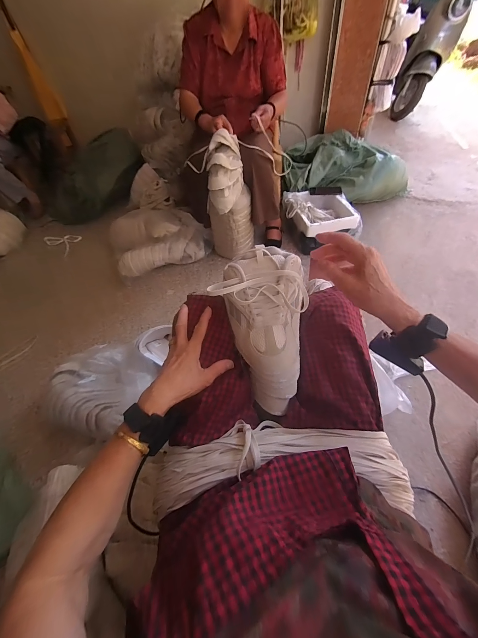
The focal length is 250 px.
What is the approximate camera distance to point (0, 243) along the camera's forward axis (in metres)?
1.47

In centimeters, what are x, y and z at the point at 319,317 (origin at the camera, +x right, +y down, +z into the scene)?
(14.3, -0.3, 43.9)

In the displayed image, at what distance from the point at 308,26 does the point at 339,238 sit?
5.261 ft

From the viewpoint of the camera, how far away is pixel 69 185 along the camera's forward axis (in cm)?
161.7

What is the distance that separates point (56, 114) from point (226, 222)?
6.305 ft

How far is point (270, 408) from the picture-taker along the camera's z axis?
0.42m

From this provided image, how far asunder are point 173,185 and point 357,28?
1241 millimetres

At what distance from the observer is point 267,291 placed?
1.279 feet

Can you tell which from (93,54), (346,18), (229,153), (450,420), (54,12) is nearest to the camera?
(450,420)

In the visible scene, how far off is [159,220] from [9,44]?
5.950 ft

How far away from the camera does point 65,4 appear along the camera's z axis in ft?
5.50

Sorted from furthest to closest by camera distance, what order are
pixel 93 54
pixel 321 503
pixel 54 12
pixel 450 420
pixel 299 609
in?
pixel 93 54 → pixel 54 12 → pixel 450 420 → pixel 321 503 → pixel 299 609

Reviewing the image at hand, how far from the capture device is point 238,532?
23.2 centimetres

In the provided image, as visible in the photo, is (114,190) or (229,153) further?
(114,190)

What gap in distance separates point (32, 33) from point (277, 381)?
283.8cm

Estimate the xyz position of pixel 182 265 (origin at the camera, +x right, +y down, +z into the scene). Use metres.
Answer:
(-0.289, -0.277, 1.300)

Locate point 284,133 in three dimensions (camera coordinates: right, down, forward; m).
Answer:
(0.294, -1.196, 1.617)

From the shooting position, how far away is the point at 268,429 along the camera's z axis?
1.282ft

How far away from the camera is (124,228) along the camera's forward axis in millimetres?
1302

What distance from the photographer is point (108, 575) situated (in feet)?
1.50

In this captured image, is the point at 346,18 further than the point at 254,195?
Yes

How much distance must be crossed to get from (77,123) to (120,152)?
0.55 m

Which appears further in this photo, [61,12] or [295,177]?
[61,12]
